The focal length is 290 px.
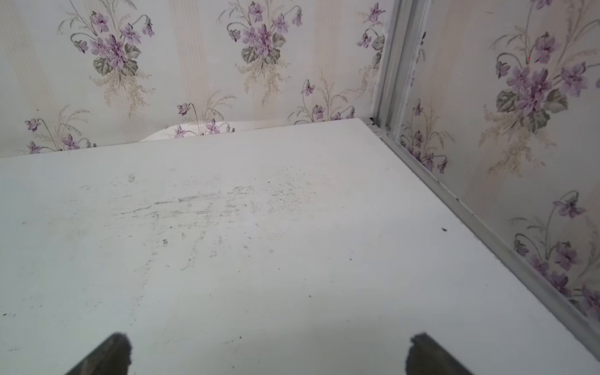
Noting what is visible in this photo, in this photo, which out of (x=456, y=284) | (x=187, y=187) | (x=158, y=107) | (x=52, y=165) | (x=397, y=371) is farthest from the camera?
(x=158, y=107)

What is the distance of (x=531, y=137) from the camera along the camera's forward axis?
33.3 centimetres

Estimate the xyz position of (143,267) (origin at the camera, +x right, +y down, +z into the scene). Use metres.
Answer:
(-0.144, 0.068, 0.245)

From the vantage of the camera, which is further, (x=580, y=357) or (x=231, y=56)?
(x=231, y=56)

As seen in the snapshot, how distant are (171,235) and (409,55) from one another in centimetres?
44.7

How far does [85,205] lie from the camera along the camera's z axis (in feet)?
0.994

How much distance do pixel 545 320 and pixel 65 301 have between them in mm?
374

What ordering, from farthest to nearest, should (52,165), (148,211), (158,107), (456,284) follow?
(158,107) → (52,165) → (148,211) → (456,284)

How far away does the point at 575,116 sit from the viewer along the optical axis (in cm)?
29.3

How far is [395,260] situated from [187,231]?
202 mm

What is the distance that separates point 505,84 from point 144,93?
0.487 m

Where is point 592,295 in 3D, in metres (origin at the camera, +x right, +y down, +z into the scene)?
(0.260, 0.091, 0.295)

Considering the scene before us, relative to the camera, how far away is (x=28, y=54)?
0.360 meters

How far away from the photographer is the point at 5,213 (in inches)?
11.24

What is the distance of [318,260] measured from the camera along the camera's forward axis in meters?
0.264

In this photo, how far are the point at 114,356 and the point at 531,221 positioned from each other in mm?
398

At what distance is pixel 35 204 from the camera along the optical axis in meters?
0.300

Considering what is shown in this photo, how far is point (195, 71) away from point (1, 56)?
0.880 ft

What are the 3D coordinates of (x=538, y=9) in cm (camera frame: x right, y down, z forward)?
(23.0, -16.3, 31.2)

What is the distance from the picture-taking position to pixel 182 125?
47.3cm

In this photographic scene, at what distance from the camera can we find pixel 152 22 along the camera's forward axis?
391 millimetres

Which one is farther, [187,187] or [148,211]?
[187,187]

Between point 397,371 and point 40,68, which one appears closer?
point 397,371
